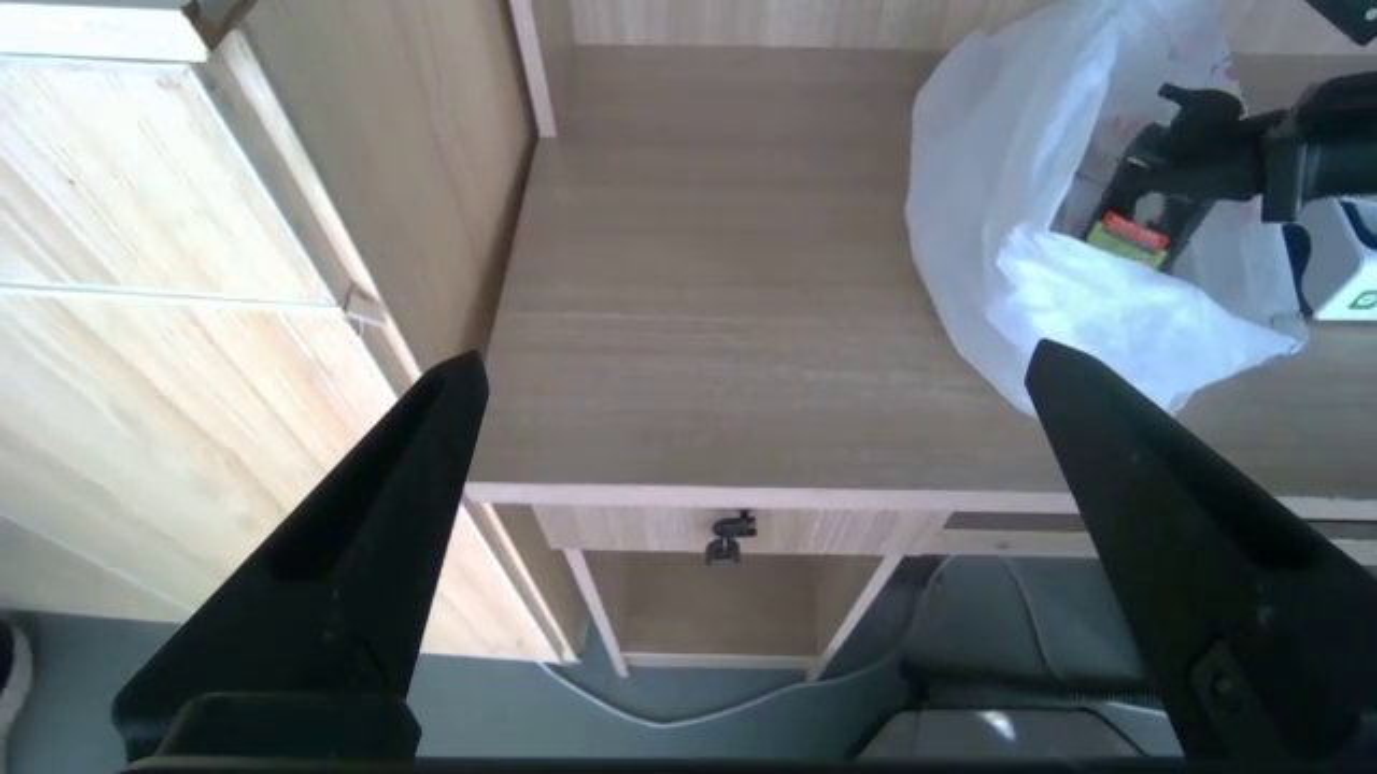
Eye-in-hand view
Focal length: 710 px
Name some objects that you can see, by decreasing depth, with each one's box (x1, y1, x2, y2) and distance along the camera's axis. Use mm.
black clamp: [706, 510, 757, 565]; 467 mm
wooden cabinet: [469, 0, 1377, 675]; 462 mm
white plastic bag: [906, 0, 1306, 415]; 396 mm
wooden cabinet: [0, 0, 583, 662]; 317 mm

